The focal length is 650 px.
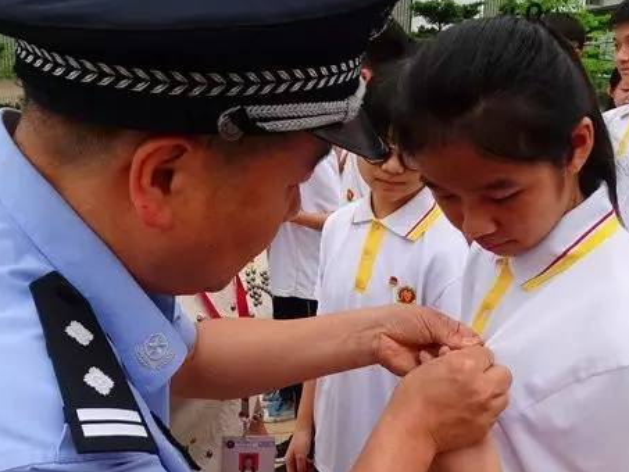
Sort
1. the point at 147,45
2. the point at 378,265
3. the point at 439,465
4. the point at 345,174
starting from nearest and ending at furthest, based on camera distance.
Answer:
the point at 147,45 < the point at 439,465 < the point at 378,265 < the point at 345,174

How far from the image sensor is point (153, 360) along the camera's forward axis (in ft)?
3.41

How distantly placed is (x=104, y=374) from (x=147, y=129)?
1.08ft

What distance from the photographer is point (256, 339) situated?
5.72 ft

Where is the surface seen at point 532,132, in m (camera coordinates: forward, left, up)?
(1.24, -0.41, 0.19)

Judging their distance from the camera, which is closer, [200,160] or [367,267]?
[200,160]

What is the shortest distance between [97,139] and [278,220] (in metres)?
0.29

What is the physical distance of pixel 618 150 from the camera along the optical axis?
367 cm

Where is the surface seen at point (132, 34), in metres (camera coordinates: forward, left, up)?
(0.81, 0.23, 0.25)

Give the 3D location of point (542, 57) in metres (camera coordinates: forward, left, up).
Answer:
(1.27, -0.44, 0.34)

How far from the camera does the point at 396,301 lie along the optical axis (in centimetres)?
219

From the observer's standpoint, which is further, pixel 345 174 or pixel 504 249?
pixel 345 174

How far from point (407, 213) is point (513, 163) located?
0.99 m

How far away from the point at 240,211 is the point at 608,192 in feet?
2.97

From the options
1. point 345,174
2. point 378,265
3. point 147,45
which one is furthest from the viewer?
point 345,174

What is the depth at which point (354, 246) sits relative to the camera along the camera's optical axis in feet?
7.66

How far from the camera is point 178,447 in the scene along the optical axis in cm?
111

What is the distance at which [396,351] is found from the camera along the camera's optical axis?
1.60 metres

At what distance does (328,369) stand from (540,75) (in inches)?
35.8

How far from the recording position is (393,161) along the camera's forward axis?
7.13ft

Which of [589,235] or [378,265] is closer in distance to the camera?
[589,235]

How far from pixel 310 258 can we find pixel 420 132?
2668mm

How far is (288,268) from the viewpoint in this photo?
4028mm
